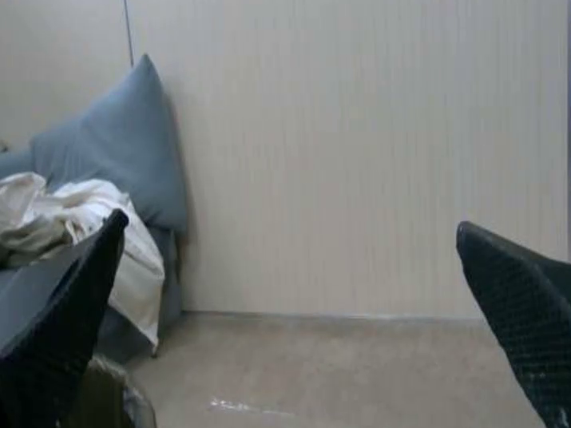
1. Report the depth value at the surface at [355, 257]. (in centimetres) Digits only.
117.5
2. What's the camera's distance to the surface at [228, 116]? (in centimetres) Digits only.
125.0
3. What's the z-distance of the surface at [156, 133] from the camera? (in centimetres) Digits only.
124.8
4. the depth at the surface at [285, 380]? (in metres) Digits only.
0.967
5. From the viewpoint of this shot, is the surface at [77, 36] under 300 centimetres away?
Yep.
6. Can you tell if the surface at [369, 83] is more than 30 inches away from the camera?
Yep.
